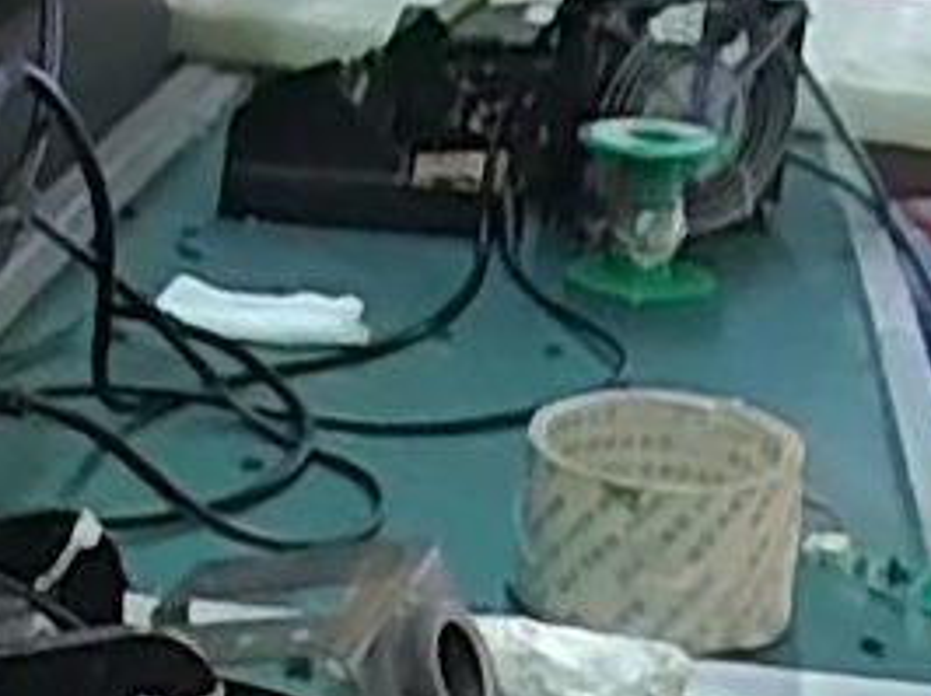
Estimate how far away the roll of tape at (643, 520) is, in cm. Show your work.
Edge pixels: (518, 516), (804, 516)
Real size ≈ 8.9 cm
Apparent size = 804 − 518 = 286 px
Focal length ≈ 2100 px
Distance from the camera = focal length × real size / apparent size = 2100 × 8.9 / 286 = 65.3 cm
